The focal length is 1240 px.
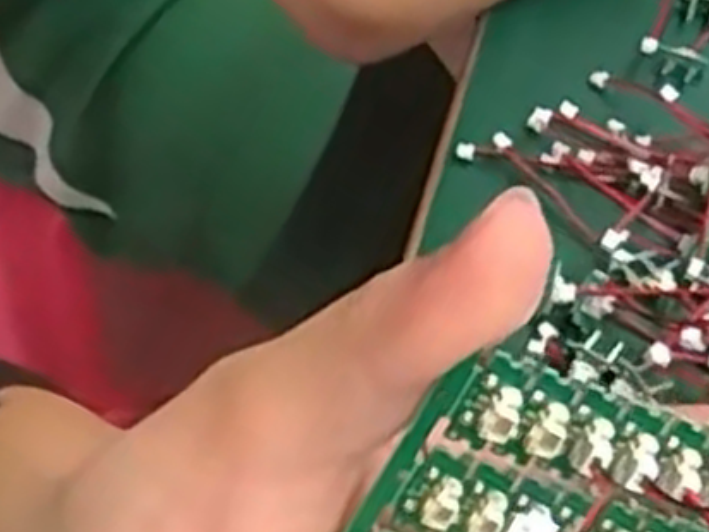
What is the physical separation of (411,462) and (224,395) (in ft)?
0.098

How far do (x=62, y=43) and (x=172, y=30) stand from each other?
6.3 centimetres

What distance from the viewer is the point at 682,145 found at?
36.1cm

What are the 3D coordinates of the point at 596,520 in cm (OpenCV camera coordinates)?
(3.7, 3.9, 18.4)

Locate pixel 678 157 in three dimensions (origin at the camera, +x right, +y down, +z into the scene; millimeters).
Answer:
(93, -31, 355)

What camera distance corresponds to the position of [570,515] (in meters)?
0.182

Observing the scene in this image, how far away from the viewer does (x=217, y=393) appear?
186mm

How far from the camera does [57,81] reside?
0.626 metres

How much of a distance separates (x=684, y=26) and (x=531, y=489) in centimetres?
25.9

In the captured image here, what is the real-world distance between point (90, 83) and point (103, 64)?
0.038 ft

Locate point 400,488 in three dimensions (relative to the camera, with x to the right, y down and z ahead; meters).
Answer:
(0.007, 0.032, 0.179)

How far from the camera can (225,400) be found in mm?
183

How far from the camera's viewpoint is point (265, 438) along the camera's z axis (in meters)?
0.178

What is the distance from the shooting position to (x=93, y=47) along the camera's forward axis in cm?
61.7

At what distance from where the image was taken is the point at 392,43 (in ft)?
1.320

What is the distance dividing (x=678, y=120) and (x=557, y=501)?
212 millimetres

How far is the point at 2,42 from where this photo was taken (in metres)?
0.635
